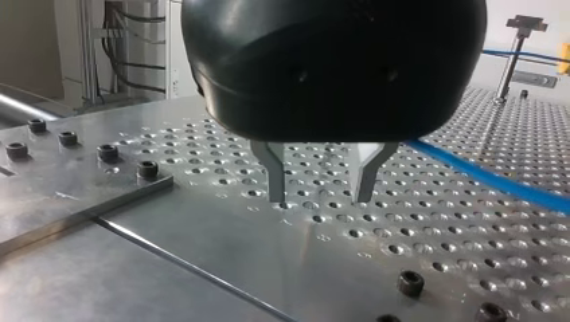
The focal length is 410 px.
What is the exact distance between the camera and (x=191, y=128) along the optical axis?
0.305m

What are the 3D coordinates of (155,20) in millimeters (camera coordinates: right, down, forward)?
(-629, -718, 1919)

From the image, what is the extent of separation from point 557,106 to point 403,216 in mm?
544

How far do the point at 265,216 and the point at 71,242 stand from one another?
84 millimetres

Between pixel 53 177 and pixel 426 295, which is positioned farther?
pixel 53 177

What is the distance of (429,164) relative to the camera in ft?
0.999

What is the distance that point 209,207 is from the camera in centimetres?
20.1

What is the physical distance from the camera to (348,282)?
6.35 inches

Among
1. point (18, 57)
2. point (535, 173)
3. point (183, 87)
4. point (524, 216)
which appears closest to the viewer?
point (524, 216)

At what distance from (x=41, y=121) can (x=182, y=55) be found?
1481 mm

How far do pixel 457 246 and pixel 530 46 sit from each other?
1.312 metres

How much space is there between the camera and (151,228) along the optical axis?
0.177 m

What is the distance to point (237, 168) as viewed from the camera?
24.9 cm

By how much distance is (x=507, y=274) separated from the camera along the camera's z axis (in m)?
0.182

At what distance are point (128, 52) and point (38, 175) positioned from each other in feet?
6.555

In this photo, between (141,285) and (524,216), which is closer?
(141,285)

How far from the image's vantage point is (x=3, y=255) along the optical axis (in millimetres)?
148

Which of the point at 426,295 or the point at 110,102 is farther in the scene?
the point at 110,102

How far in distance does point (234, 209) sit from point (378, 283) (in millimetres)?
78

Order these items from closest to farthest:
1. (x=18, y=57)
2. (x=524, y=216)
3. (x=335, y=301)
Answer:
(x=335, y=301) < (x=524, y=216) < (x=18, y=57)

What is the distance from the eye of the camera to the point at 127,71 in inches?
79.50

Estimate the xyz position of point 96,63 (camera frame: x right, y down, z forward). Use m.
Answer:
(-0.925, -0.527, 1.960)

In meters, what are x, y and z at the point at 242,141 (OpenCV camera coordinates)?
(-0.034, -0.023, 0.294)
